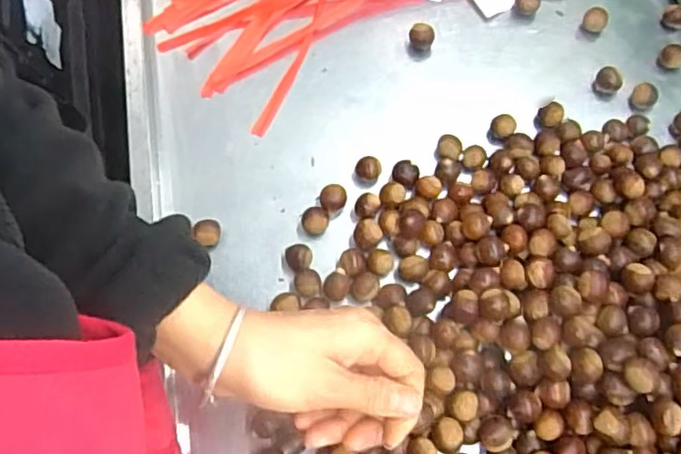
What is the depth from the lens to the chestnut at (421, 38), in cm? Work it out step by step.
Edges: (421, 22), (421, 50)
Actual size parallel to the image plane ≈ 2.7 cm
Apparent size = 50 - 22 = 28 px
Focal length ≈ 610 px
Distance from the camera = focal length · actual size / apparent size = 610 · 2.7 / 28 = 58.8 cm
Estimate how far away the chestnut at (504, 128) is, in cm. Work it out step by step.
Edges: (489, 128), (516, 128)
Actual size parallel to the image plane ≈ 2.4 cm
Apparent size = 516 - 489 = 27 px
Distance from the camera = focal length · actual size / apparent size = 610 · 2.4 / 27 = 54.2 cm
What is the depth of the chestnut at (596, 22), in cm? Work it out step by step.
Edges: (594, 6), (594, 35)
Actual size parallel to the image plane ≈ 2.8 cm
Apparent size = 35 - 6 = 29 px
Distance from the camera = focal length · actual size / apparent size = 610 · 2.8 / 29 = 58.9 cm
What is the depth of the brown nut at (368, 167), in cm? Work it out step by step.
Edges: (354, 169), (381, 169)
Actual size parallel to the image plane ≈ 2.4 cm
Apparent size = 381 - 354 = 27 px
Distance from the camera = focal length · actual size / apparent size = 610 · 2.4 / 27 = 54.2 cm
